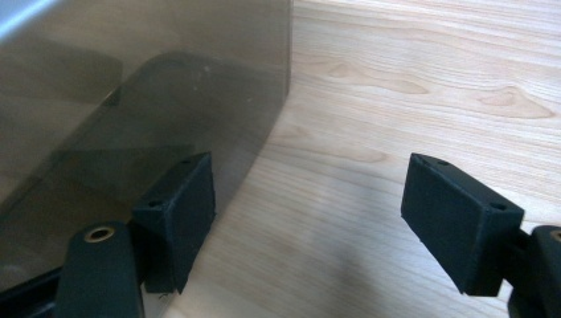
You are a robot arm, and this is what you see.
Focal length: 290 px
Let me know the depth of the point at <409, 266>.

~127 mm

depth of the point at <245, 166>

~160 mm

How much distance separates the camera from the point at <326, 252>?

~134 mm

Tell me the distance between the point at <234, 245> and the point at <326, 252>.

~44 mm

